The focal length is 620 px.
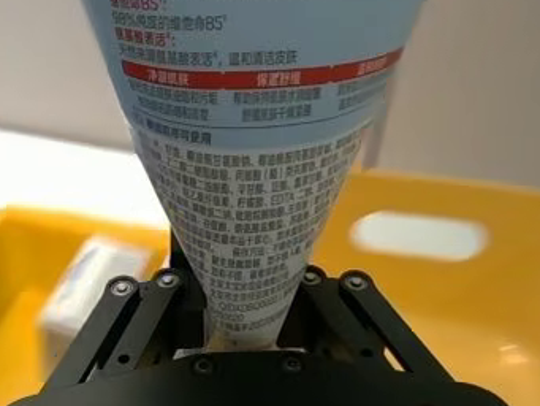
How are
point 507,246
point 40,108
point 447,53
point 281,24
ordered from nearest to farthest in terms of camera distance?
point 281,24 < point 507,246 < point 447,53 < point 40,108

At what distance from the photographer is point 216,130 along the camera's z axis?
10.3 cm

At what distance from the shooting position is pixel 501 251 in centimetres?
41.5

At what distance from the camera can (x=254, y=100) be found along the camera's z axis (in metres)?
0.10

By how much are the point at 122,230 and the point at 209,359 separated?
27.9cm

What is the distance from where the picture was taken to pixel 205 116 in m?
0.10

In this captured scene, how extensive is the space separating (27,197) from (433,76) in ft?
1.12

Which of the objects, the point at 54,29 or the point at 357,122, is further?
the point at 54,29

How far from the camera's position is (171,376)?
0.398 feet

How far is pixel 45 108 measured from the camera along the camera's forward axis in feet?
1.81

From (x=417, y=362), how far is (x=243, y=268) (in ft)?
0.14

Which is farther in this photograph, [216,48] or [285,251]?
[285,251]

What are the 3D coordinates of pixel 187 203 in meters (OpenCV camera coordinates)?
(-0.016, 0.000, 0.119)

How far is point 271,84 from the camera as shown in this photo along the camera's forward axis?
9.8 centimetres

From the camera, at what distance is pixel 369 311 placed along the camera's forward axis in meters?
0.15

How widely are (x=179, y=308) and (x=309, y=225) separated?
44 millimetres

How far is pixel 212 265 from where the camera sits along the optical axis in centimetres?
13.1

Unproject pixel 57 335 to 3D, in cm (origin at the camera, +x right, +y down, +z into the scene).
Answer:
(-10.1, 6.3, 29.2)

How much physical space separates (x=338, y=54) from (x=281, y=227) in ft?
0.12

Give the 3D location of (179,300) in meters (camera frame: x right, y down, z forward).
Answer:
(-0.022, 0.023, 0.152)

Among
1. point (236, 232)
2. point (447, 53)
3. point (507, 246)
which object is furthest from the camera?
point (447, 53)

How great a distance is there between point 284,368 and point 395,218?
43.2 centimetres
